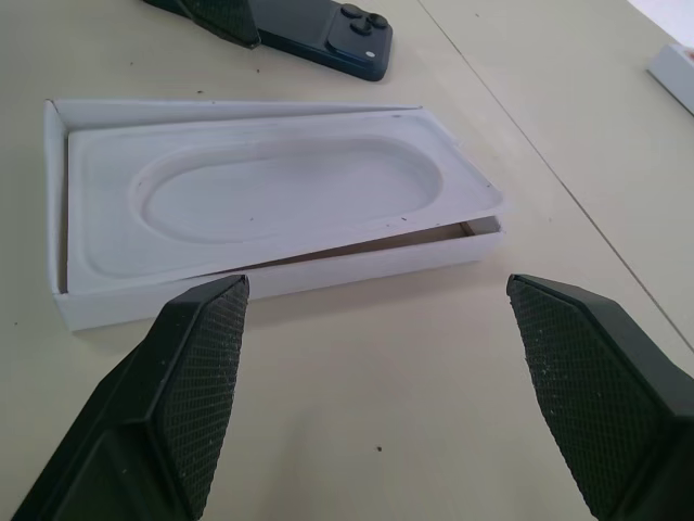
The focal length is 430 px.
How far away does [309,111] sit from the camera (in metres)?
0.217

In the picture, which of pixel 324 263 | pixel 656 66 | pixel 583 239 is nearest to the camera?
pixel 324 263

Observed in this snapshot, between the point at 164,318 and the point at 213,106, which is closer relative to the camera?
the point at 164,318

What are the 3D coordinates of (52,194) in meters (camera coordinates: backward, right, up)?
(-0.152, -0.104, 0.023)

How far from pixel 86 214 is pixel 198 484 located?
12.0 cm

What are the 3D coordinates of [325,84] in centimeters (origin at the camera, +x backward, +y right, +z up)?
(-27.7, -1.0, 11.4)

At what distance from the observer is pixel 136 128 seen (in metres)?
0.184

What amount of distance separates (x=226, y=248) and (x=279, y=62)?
175 millimetres

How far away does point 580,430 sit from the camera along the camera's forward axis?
0.072m

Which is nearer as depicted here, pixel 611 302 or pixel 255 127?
pixel 611 302

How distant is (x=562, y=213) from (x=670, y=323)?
82mm

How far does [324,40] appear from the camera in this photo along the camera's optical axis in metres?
0.286

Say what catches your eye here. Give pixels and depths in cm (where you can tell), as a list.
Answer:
- box (271, 284)
- flat white insert card (271, 185): 18.7 cm

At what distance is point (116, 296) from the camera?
135mm

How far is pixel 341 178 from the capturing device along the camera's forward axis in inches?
7.81

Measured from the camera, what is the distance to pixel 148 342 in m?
0.067

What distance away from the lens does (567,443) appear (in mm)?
75

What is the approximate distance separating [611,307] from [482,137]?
23.8 centimetres
